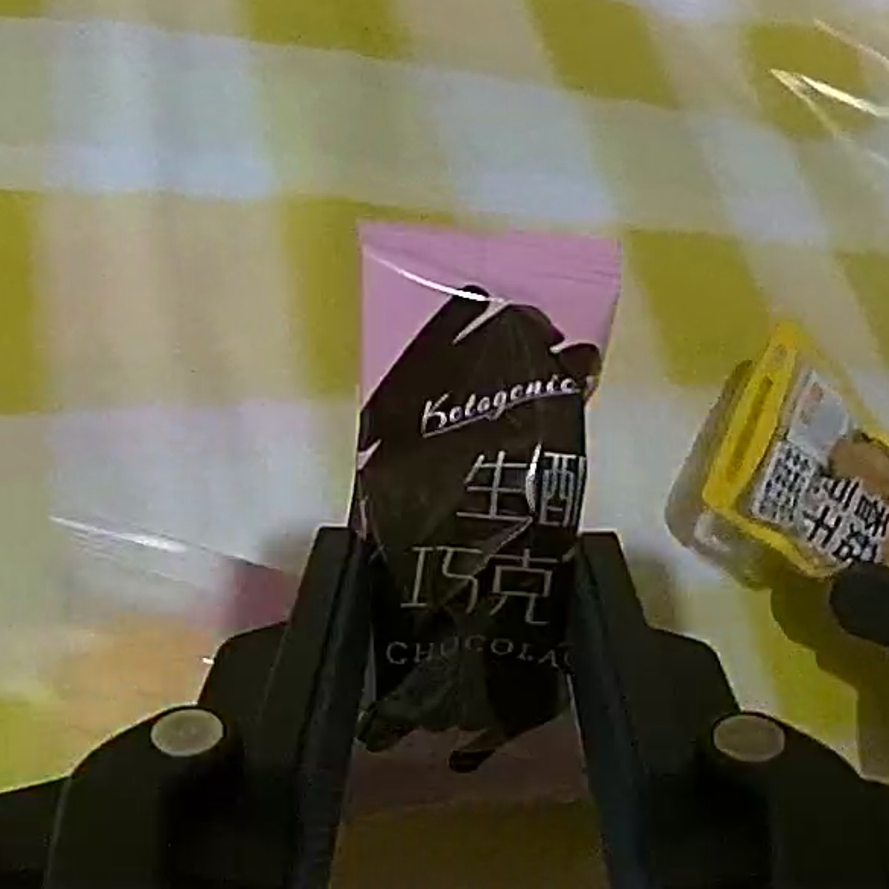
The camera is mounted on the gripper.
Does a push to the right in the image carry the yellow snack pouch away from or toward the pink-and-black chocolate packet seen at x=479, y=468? away from
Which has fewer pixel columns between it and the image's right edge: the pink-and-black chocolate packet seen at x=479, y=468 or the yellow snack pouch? the yellow snack pouch
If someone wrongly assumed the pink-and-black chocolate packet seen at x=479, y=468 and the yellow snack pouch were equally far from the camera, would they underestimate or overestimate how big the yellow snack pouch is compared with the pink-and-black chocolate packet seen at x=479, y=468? underestimate
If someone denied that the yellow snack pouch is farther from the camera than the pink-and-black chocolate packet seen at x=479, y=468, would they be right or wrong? wrong
